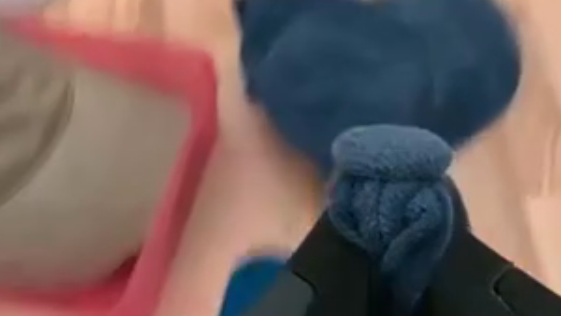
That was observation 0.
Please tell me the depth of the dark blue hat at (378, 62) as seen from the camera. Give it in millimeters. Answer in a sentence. The distance from the camera to the dark blue hat at (378, 62) comes out to 396 mm.
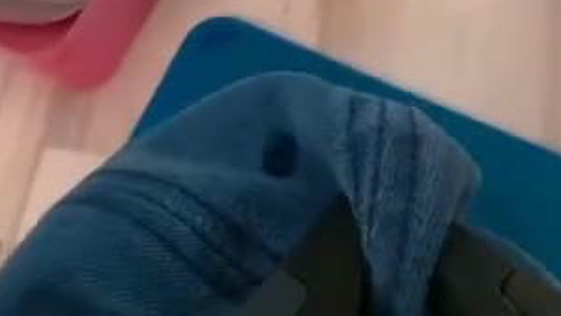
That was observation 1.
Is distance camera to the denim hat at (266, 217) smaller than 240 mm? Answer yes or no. Yes.
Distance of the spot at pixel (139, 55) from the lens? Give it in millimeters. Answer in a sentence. The estimated depth of the spot at pixel (139, 55) from the camera is 343 mm.
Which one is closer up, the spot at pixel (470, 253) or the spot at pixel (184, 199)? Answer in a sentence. From the camera's viewpoint, the closer of the spot at pixel (470, 253) and the spot at pixel (184, 199) is the spot at pixel (470, 253).
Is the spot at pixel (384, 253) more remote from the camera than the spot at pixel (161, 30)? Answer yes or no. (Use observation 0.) No.
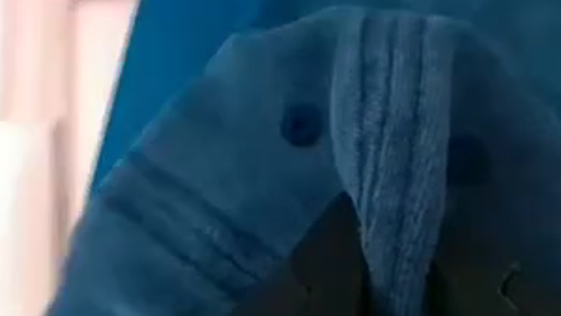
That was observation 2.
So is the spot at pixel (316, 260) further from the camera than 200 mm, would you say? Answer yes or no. No.
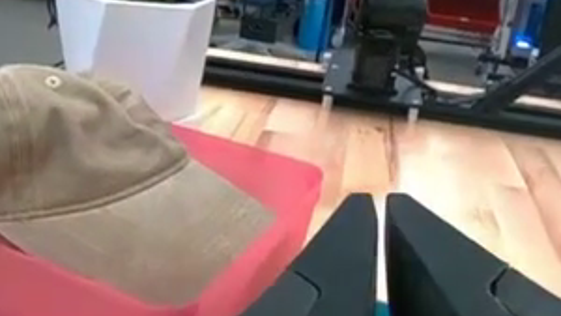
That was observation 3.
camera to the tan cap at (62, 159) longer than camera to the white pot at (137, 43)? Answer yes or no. No.
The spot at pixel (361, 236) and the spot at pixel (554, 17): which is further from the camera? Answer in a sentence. Of the spot at pixel (361, 236) and the spot at pixel (554, 17), the one farther from the camera is the spot at pixel (554, 17).
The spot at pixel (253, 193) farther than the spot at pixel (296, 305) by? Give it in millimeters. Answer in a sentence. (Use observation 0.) Taking the spot at pixel (296, 305) as the reference, the spot at pixel (253, 193) is farther away by 362 mm.
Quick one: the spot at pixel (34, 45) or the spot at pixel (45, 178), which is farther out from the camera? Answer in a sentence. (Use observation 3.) Checking the spot at pixel (45, 178) against the spot at pixel (34, 45), the farther from the camera turns out to be the spot at pixel (34, 45).
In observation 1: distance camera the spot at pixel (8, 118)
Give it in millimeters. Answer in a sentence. As far as I can tell, the spot at pixel (8, 118) is 340 mm from the camera.
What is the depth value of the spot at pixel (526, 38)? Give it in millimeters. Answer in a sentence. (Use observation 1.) The spot at pixel (526, 38) lies at roughly 330 mm from the camera.
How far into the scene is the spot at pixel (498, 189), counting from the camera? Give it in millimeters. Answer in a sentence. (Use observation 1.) The distance from the camera to the spot at pixel (498, 189) comes out to 253 mm.
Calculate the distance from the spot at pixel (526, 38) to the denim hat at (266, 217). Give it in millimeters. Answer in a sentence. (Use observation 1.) The spot at pixel (526, 38) and the denim hat at (266, 217) sit about 272 mm from each other.
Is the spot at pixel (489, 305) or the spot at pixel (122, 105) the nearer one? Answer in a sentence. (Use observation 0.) Measured from the camera, the closer of the spot at pixel (489, 305) and the spot at pixel (122, 105) is the spot at pixel (489, 305).
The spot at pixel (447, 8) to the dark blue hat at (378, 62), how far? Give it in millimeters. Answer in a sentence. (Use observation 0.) The 3D distance between the spot at pixel (447, 8) and the dark blue hat at (378, 62) comes to 94 mm.
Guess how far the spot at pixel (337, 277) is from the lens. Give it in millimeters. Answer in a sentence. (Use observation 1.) Along the camera's viewing axis, the spot at pixel (337, 277) is 73 mm out.
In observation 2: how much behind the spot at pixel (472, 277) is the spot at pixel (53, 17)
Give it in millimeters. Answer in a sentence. Along the optical axis, the spot at pixel (53, 17) lies beyond the spot at pixel (472, 277) by 198 mm.
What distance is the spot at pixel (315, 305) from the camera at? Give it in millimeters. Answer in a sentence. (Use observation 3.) Measured from the camera, the spot at pixel (315, 305) is 67 mm away.
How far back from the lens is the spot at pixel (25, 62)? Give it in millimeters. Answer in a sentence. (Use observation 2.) The depth of the spot at pixel (25, 62) is 276 mm.
